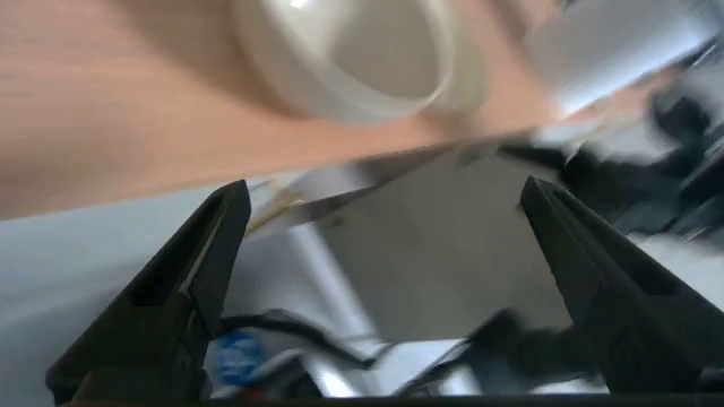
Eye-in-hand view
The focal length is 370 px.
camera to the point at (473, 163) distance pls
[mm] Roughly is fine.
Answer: 639 mm, roughly.
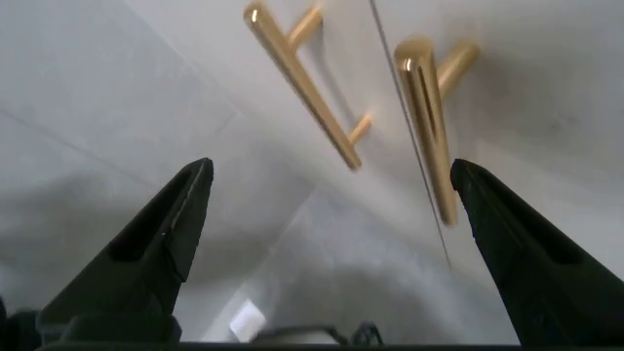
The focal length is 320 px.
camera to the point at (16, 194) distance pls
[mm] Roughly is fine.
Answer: 444 mm, roughly.
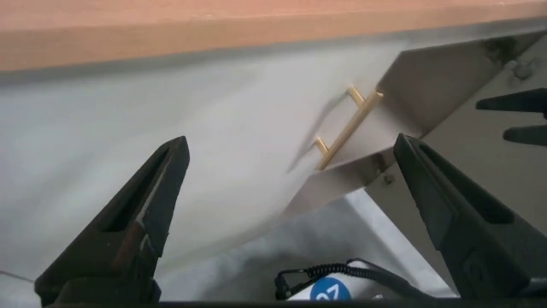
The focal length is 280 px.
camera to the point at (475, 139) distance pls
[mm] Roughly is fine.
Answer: 576 mm, roughly.
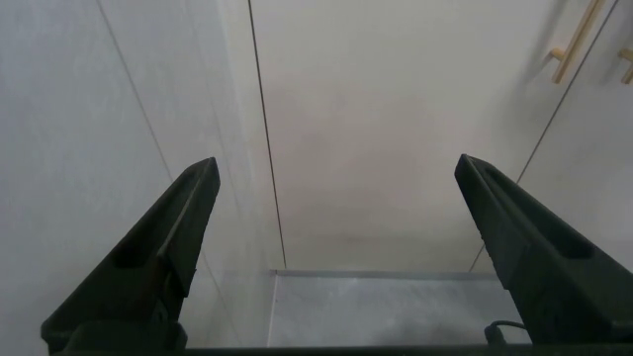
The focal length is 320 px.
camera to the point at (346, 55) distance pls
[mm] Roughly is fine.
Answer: 375 mm, roughly.
